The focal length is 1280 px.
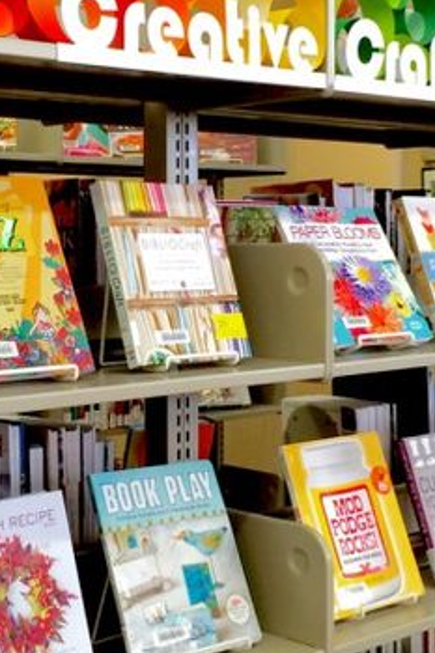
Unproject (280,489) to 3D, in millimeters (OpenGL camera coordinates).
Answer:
(134, -346, -2728)

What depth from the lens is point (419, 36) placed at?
2.56 meters

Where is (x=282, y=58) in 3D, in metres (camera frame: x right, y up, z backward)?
(0.12, 0.47, -2.26)

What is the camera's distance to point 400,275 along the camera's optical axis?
2.67 meters

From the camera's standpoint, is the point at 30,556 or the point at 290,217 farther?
the point at 290,217

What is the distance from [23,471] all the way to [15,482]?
1.3 inches

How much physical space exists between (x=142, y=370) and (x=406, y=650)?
1.35 metres

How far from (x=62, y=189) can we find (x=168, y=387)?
0.47 meters

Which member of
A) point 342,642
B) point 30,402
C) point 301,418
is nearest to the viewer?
point 30,402

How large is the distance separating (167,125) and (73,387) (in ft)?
2.13

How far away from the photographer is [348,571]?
247cm

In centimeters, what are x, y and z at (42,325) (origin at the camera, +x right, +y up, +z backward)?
(-28, 0, -208)

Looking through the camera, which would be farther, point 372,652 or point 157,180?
point 372,652

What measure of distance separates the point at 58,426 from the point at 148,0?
0.81 metres

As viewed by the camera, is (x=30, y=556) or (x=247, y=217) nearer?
(x=30, y=556)

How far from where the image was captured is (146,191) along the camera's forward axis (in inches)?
87.8

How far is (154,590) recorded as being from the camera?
7.19 ft

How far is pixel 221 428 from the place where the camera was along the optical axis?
371 cm

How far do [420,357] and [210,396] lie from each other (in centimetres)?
166

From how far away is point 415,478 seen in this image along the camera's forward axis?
270cm

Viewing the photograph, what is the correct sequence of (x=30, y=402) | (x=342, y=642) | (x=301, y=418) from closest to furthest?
1. (x=30, y=402)
2. (x=342, y=642)
3. (x=301, y=418)

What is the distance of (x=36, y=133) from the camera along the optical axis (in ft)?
17.0

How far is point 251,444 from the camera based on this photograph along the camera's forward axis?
591 cm
